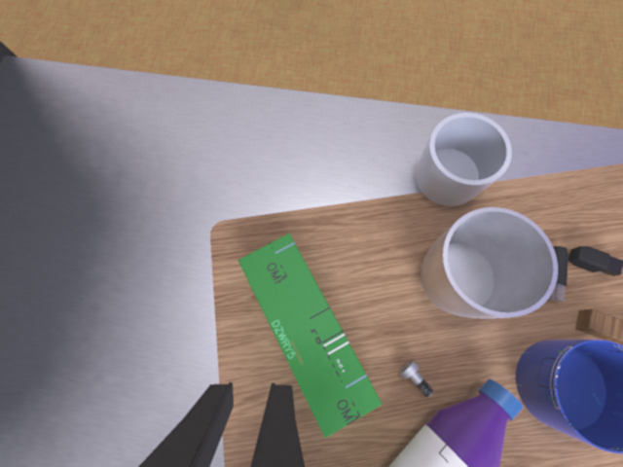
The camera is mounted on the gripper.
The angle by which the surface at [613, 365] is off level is 89 deg.
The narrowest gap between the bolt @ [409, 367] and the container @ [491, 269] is 52 millimetres.
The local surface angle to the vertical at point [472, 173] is 89 deg.
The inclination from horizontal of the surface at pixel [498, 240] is 86 deg.
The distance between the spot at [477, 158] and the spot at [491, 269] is 115 millimetres.
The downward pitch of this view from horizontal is 74 deg.
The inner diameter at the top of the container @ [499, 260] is 76 millimetres.
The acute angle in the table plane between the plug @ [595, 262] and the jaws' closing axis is 23 deg.
